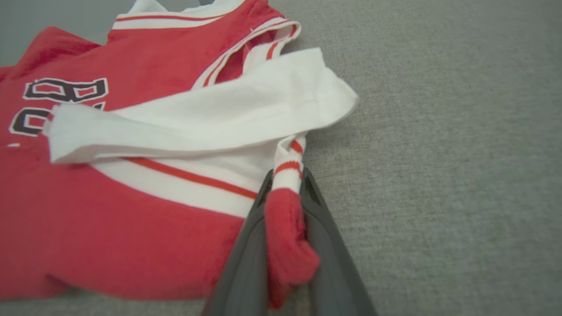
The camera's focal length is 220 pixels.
The spot at pixel (176, 163) has a depth from the camera of 102 mm.
In this photo, of the spot at pixel (497, 278) and the spot at pixel (455, 127), the one closer to the camera is the spot at pixel (497, 278).
The estimated depth of the spot at pixel (222, 31) from the camera is 173 mm.
Between the spot at pixel (56, 95) and the spot at pixel (375, 102), the greater distance from the camera belongs to the spot at pixel (56, 95).
From the lens, the spot at pixel (78, 18) is about 546 mm away.
